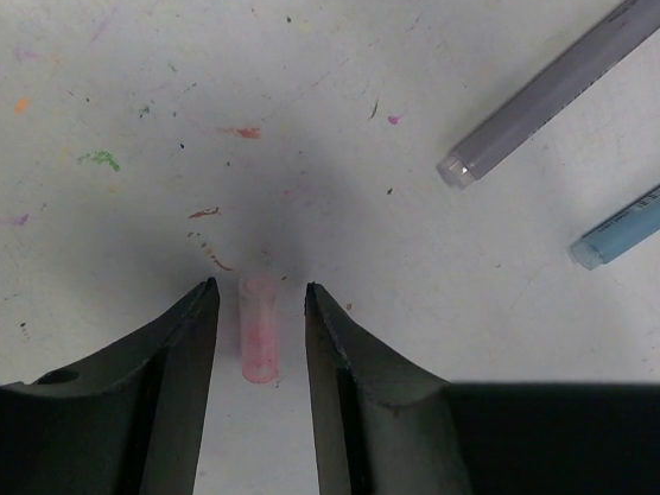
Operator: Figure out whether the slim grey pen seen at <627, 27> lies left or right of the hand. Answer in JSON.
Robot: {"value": "right"}
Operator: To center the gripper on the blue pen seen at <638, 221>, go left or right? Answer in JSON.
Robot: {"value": "right"}
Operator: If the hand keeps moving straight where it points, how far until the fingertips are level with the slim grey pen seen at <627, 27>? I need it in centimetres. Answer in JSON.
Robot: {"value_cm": 4}
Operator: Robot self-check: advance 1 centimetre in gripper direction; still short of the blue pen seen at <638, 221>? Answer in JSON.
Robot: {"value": true}
